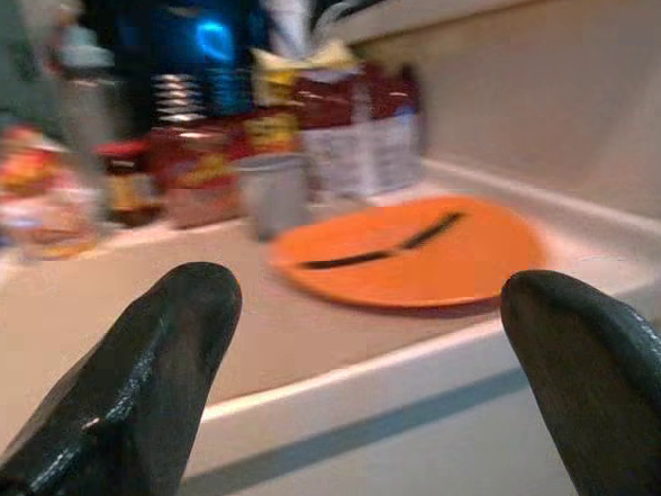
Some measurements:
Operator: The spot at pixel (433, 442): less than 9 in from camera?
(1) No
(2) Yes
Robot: 1
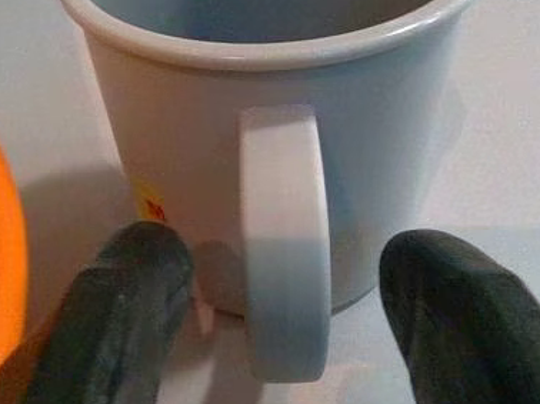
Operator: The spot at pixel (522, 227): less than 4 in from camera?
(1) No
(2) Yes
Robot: 1
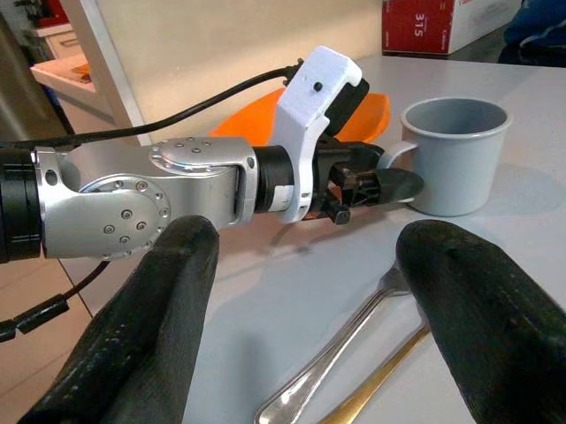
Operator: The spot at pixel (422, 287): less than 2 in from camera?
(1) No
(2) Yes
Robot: 1
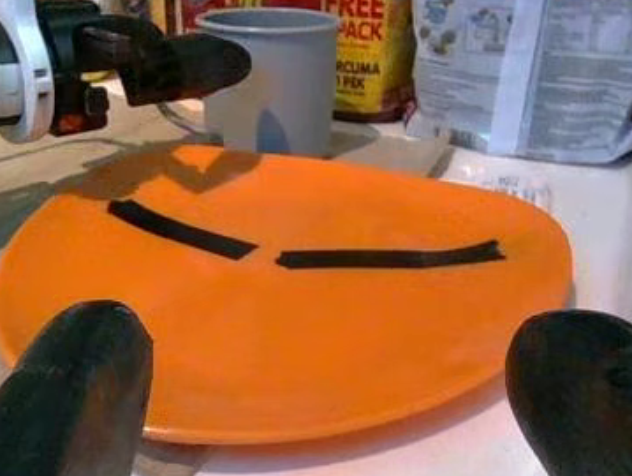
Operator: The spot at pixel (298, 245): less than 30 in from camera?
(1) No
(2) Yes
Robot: 2
